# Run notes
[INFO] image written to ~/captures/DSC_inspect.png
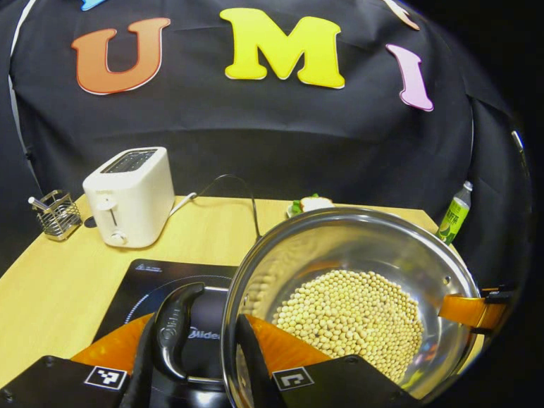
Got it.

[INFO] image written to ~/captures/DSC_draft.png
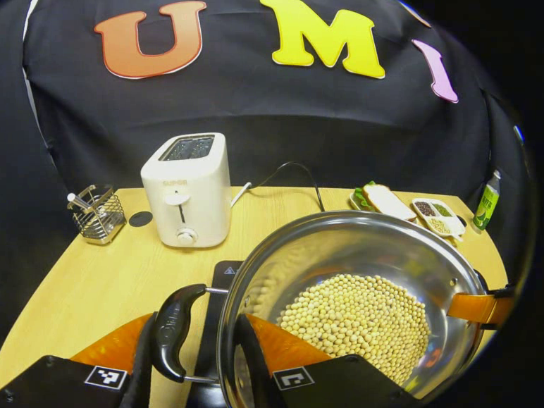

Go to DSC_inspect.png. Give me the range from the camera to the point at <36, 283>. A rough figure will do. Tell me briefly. It's about 8 inches away.
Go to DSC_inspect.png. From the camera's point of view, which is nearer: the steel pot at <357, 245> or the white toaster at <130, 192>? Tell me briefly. The steel pot is closest.
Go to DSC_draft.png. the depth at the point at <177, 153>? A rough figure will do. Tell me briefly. Roughly 13 inches.
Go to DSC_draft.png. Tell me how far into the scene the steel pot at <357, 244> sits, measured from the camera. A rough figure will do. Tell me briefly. Close to 9 inches.
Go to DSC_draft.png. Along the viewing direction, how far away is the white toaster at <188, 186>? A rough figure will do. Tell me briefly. About 11 inches from the camera.
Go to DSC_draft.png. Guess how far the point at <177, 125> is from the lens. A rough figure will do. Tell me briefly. It's roughly 20 inches from the lens.
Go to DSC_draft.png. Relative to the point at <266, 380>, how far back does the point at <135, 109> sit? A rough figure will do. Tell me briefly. About 15 inches further away.
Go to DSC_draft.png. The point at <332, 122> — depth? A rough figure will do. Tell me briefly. It's about 22 inches away.
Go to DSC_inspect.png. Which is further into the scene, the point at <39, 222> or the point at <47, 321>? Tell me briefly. My answer is the point at <39, 222>.
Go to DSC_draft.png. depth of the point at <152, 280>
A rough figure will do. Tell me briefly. It's about 11 inches away.
